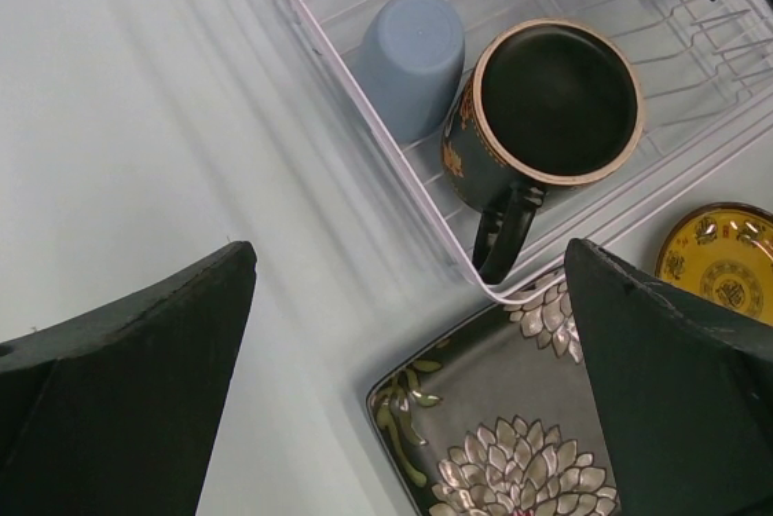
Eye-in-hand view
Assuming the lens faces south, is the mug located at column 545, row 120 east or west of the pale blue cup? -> west
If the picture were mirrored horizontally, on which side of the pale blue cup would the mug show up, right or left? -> left
